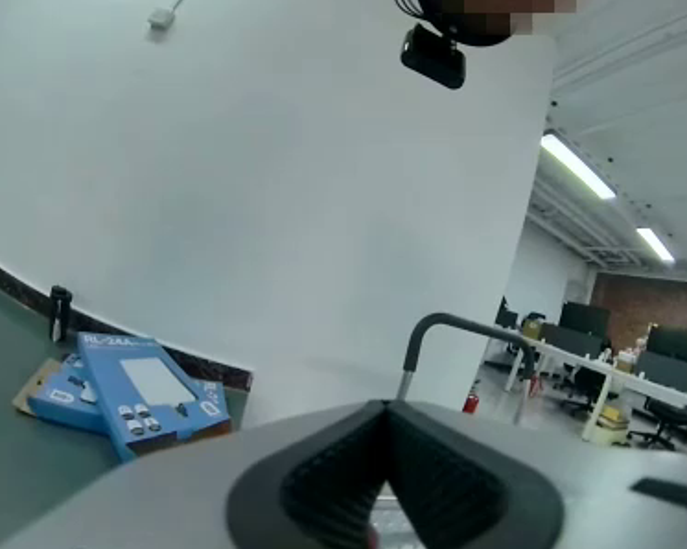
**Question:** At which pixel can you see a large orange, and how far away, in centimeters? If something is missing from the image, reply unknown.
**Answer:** unknown

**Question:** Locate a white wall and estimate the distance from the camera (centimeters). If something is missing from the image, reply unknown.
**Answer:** (262, 126), 93.2 centimeters

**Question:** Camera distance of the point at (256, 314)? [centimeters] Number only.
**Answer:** 100.5

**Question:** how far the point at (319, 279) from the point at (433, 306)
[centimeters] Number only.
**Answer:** 50.3

